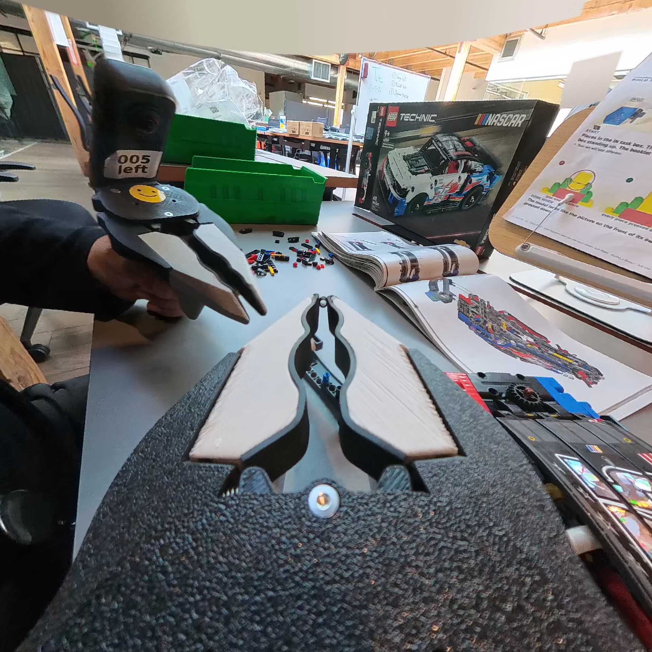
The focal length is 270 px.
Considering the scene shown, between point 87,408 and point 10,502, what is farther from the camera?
point 87,408

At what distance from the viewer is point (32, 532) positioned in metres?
0.15

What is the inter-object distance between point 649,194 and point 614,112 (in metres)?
0.14

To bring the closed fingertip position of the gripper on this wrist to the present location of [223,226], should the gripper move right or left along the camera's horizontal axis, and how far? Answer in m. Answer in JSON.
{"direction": "left", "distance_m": 0.094}

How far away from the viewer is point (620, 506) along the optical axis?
4.52 inches

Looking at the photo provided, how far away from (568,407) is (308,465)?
0.18 m

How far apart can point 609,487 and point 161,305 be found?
342 millimetres

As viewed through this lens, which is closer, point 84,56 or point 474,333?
point 474,333

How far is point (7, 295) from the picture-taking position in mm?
265

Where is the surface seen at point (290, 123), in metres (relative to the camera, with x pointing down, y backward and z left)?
(-2.352, -3.176, 0.412)

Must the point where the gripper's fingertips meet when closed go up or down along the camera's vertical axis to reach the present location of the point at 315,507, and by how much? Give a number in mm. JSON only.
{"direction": "down", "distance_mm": 48}

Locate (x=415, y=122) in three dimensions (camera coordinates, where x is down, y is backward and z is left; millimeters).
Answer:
(-469, -629, -205)

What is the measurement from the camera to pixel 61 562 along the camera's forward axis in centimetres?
16.5

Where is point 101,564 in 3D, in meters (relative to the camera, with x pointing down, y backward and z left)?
(0.041, -0.047, 0.038)

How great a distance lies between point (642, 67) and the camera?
38.2 centimetres

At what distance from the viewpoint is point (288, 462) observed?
0.07 m

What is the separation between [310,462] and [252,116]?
0.86 metres

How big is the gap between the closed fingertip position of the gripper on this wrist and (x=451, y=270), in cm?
35.1

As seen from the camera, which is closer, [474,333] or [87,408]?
[87,408]

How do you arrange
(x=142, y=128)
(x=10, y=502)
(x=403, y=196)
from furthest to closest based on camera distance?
(x=403, y=196), (x=142, y=128), (x=10, y=502)

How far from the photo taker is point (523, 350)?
32.0cm

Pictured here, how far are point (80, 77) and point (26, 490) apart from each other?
5.74 m

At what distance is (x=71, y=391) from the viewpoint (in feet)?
1.14

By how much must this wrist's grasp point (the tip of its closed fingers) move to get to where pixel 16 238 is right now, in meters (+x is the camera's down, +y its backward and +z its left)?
(-0.065, -0.096, 0.281)

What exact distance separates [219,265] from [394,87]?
3.69 meters

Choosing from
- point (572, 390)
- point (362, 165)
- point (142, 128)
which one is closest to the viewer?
point (142, 128)

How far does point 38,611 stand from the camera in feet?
0.49
